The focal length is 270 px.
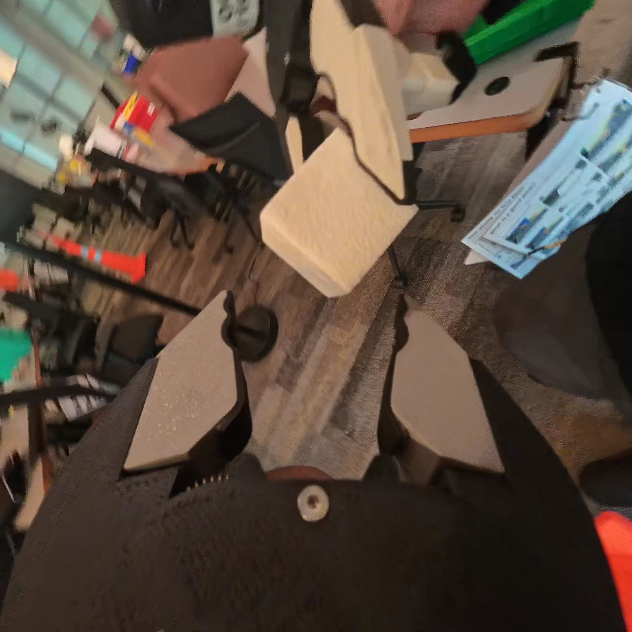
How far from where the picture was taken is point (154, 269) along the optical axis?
3165 millimetres

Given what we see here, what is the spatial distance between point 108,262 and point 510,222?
3.807 meters

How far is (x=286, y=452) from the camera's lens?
1371 millimetres

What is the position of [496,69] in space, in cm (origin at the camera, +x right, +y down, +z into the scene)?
(30.6, -41.7, 45.4)

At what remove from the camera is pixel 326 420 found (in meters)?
1.302

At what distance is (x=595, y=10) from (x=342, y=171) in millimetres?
2065

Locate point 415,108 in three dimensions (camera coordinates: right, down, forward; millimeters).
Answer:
(45, -94, 121)

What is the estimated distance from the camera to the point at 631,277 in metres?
0.239

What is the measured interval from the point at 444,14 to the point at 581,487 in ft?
3.753

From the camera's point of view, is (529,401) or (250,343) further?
(250,343)

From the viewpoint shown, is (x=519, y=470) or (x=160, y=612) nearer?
(x=160, y=612)

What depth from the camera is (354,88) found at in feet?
0.344

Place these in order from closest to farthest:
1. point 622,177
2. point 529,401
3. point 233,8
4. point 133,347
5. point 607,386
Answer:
point 233,8, point 607,386, point 622,177, point 529,401, point 133,347

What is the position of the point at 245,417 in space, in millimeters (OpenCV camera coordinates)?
(-19, 28, 73)

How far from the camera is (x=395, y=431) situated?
70mm

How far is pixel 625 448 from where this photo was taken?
748mm

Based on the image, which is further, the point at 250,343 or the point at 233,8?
the point at 250,343

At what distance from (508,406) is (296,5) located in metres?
0.189

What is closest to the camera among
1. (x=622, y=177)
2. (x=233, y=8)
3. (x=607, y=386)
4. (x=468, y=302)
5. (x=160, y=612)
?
(x=160, y=612)

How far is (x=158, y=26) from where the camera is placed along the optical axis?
0.458ft

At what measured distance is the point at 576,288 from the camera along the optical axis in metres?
0.302

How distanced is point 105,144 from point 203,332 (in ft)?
10.150

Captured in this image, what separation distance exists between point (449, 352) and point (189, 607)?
0.287ft
